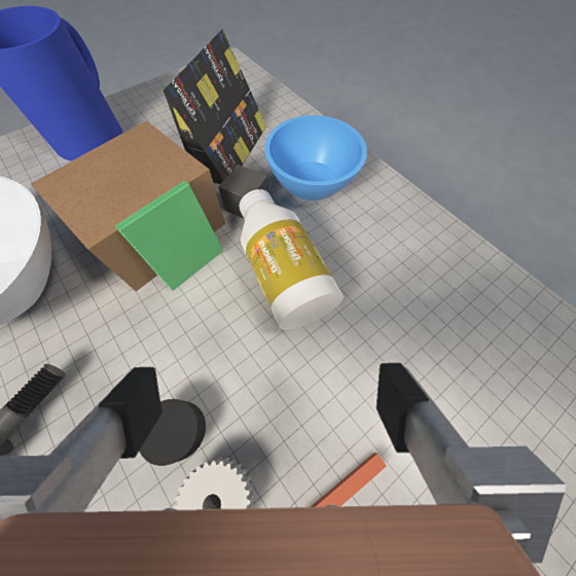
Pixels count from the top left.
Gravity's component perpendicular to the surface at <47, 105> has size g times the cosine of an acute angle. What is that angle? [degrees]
90 deg
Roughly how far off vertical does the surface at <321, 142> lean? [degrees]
29 deg
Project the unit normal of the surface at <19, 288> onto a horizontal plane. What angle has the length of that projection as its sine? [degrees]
70 deg
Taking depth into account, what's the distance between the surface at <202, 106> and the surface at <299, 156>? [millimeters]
106 mm
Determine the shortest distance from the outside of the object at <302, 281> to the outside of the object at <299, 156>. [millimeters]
18 mm
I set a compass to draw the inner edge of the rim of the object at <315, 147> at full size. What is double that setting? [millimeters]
87 mm
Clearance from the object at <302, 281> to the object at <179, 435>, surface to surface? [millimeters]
78 mm
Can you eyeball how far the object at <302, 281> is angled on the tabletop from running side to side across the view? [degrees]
66 deg
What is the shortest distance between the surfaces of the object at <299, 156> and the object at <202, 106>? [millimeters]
43 mm
